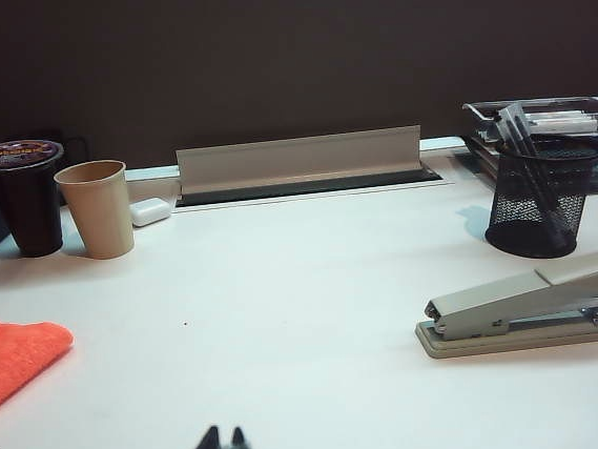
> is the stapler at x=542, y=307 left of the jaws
No.
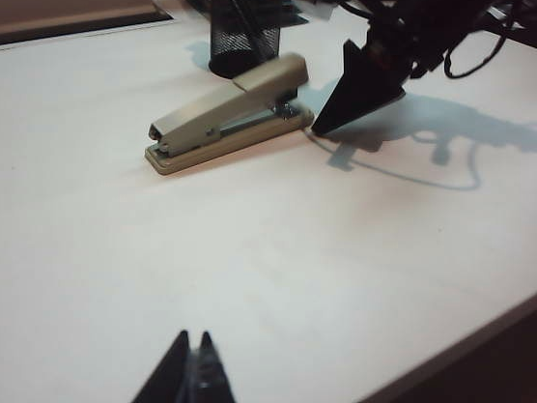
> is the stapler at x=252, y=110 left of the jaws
No.
